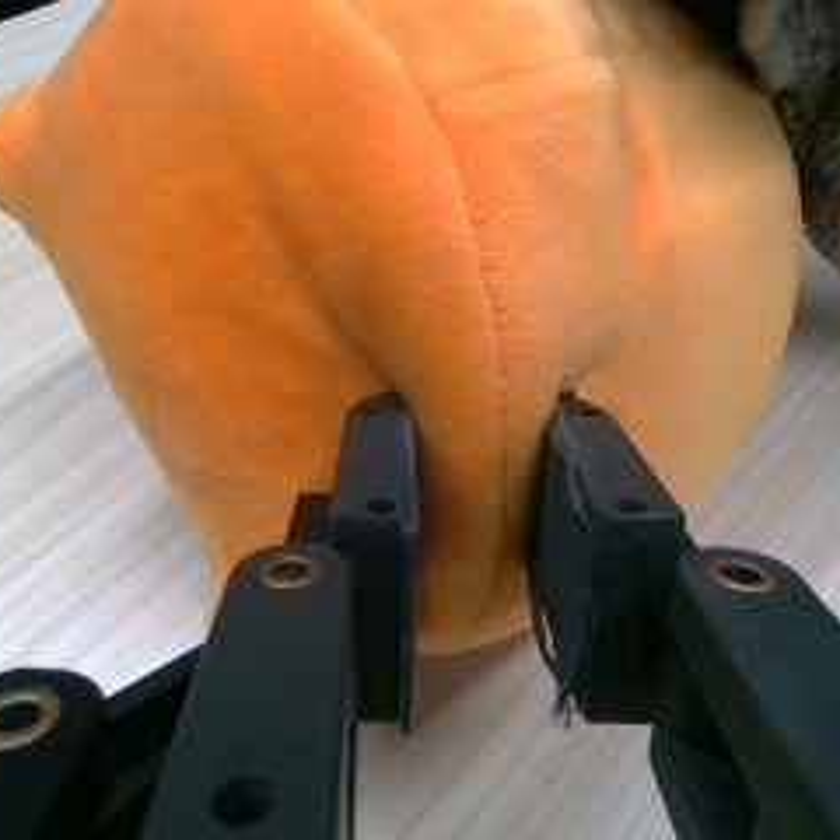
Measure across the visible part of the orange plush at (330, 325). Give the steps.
Physical size ≈ 11.3 cm
Edge pixels: (85, 325), (785, 325)
Size in the image = 785 − 85 = 700 px
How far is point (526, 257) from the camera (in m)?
0.088
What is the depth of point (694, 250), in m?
0.102
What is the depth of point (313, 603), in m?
0.065
